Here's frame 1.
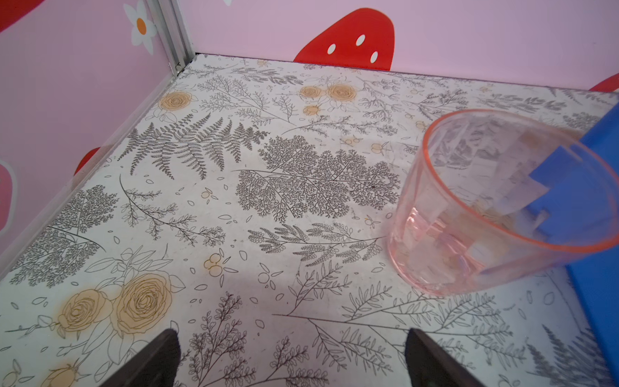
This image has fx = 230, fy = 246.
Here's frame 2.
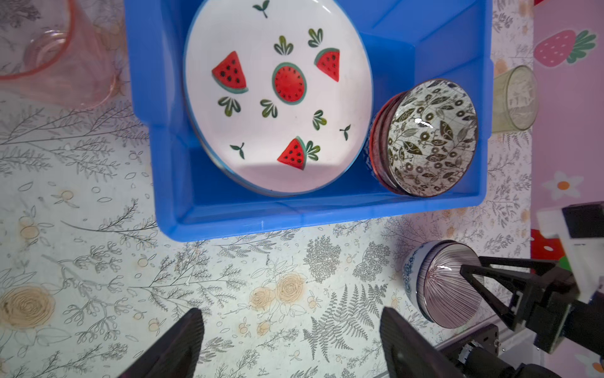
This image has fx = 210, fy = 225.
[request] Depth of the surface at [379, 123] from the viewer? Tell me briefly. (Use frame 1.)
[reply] 0.287 meters from the camera.
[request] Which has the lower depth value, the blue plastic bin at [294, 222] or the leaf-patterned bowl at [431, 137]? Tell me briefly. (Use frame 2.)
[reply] Looks like the blue plastic bin.
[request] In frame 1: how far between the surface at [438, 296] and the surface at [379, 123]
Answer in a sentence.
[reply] The distance is about 0.187 meters.
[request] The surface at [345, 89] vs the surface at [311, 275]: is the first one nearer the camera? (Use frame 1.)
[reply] no
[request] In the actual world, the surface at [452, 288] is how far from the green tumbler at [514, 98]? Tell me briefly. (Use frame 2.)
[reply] roughly 0.270 meters
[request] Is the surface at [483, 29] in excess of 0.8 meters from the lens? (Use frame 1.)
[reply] no
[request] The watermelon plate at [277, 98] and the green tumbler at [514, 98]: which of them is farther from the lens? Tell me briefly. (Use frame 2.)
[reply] Looks like the green tumbler.
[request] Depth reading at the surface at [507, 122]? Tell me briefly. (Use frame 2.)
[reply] Maybe 0.296 meters.
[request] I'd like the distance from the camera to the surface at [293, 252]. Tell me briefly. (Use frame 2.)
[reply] Roughly 0.289 meters.
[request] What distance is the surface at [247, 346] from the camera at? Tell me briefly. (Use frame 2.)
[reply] Roughly 0.274 meters.
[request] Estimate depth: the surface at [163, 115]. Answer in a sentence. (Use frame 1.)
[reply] I'd say 0.280 meters.
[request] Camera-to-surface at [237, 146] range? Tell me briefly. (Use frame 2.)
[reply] 0.220 meters, roughly.
